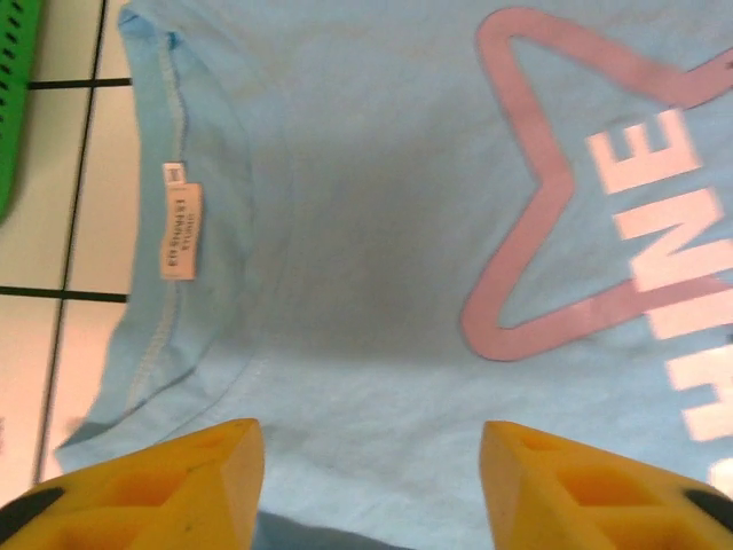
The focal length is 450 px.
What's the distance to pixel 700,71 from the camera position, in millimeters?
161 mm

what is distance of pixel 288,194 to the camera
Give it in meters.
0.185 m

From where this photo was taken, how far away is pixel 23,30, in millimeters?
205 mm

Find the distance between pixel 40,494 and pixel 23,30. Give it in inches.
9.1 in

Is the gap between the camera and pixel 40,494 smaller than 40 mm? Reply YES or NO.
NO

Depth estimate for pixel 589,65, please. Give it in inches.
6.6 in

